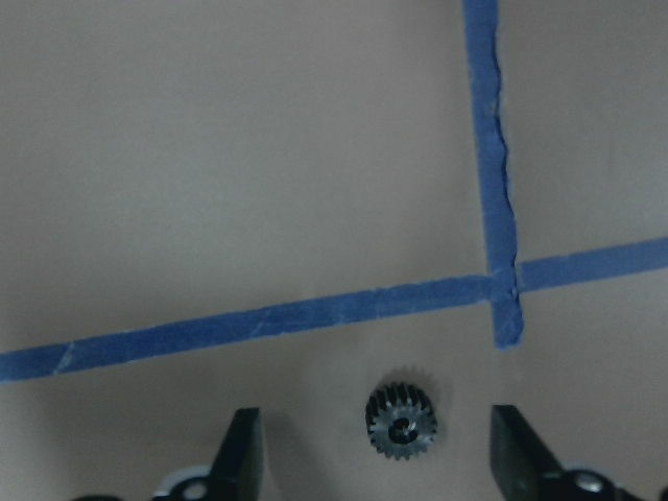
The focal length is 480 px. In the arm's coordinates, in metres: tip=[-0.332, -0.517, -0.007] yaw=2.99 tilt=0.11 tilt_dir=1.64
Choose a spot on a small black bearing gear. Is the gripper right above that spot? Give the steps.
Small black bearing gear: pixel (402, 423)
Where the gripper would land: (374, 425)
Error right in the image ≈ 0.009 m
Error up in the image ≈ 0.001 m
Image right, in the arm's axes = (cos(yaw), sin(yaw)) = (cos(2.99), sin(2.99)) = (-0.989, 0.151)
Image up, in the arm's axes = (-sin(yaw), cos(yaw)) = (-0.151, -0.989)
Move = error right × image right + error up × image up = 0.009 × (-0.989, 0.151) + 0.001 × (-0.151, -0.989) = (-0.009, 0.000) m
Target = tip + move = (-0.332, -0.517) + (-0.009, 0.000) = (-0.341, -0.517) m
Length of the move = √((-0.009)² + 0.000²) = 0.009 m
Lined up (within 0.02 m)? 0.009 < 0.02, so yes
